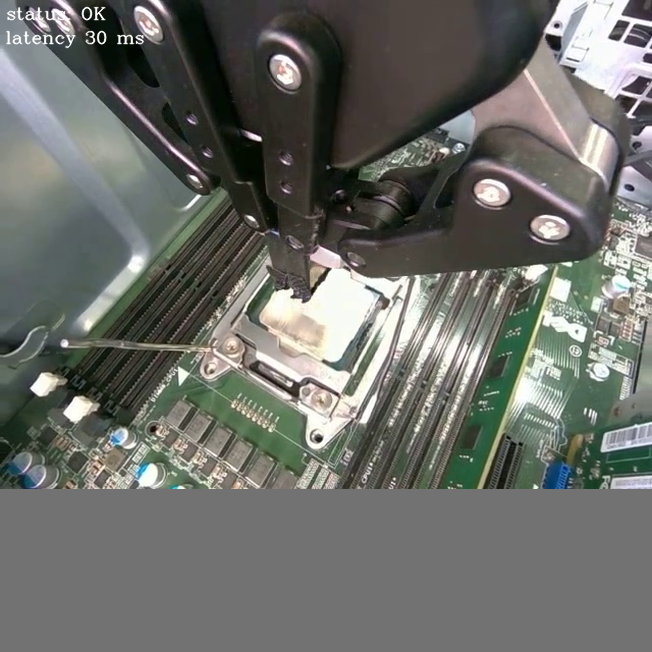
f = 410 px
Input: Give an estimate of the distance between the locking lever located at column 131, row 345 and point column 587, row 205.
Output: around 18.8 cm
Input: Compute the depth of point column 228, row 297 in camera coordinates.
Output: around 19.9 cm
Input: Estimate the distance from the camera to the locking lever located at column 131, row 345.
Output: around 18.7 cm
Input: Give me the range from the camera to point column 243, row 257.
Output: around 21.0 cm
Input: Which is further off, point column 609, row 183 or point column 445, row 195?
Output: point column 445, row 195
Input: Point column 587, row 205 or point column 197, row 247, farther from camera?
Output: point column 197, row 247
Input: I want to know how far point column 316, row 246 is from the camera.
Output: around 12.6 cm
